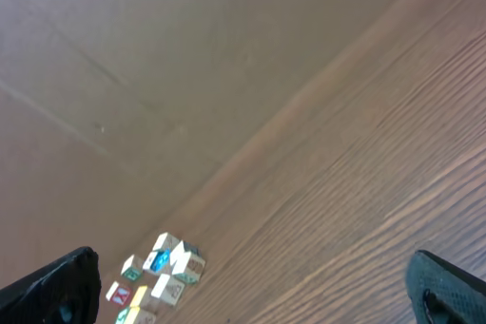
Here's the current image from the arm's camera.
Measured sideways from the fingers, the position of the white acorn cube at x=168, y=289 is 5.1 inches to the left.
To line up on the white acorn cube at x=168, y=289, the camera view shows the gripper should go down.
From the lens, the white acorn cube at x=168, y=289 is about 16.9 inches away.
